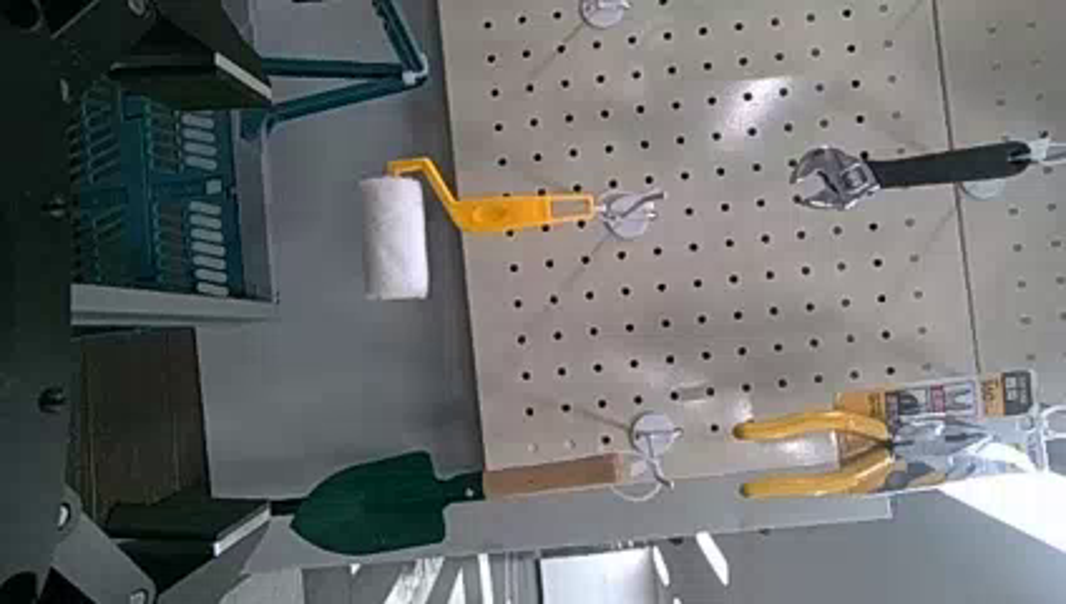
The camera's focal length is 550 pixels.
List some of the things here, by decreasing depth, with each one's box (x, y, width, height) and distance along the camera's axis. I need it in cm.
1. beige pegboard: [440, 0, 535, 476]; 43.3 cm
2. beige pegboard: [940, 0, 126, 403]; 43.0 cm
3. white hook: [631, 413, 53, 75]; 43.0 cm
4. white hook: [596, 189, 70, 50]; 42.8 cm
5. yellow paint roller: [360, 159, 236, 140]; 35.4 cm
6. yellow handled pliers: [734, 410, 161, 88]; 34.2 cm

